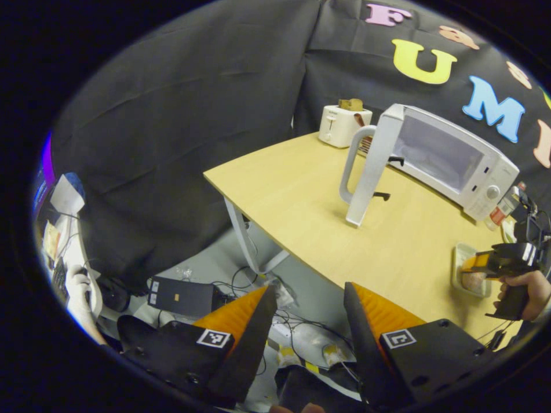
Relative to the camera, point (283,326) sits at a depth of 27 in.
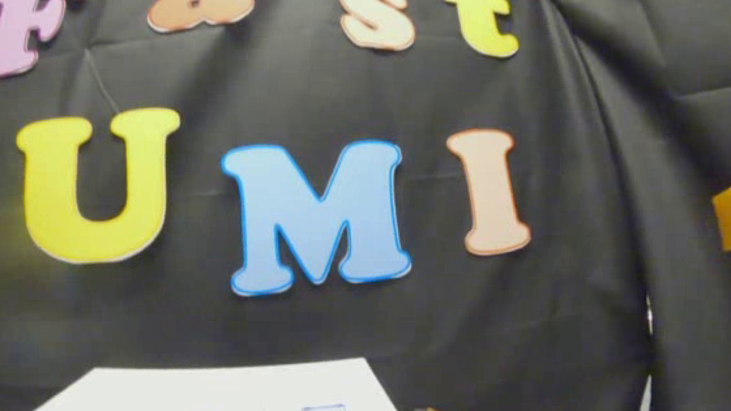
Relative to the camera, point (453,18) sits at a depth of 42 in.
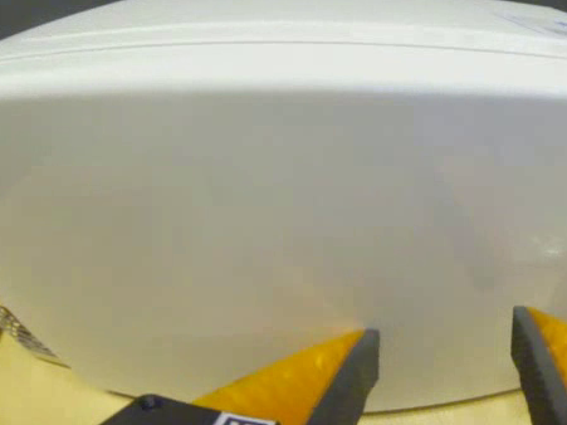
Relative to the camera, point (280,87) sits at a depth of 4 in.
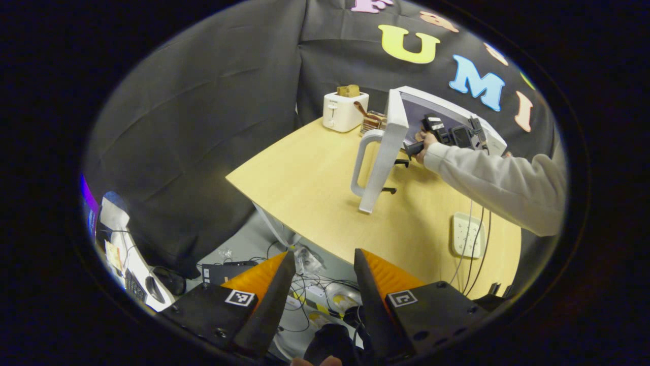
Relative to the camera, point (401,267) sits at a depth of 11 in.
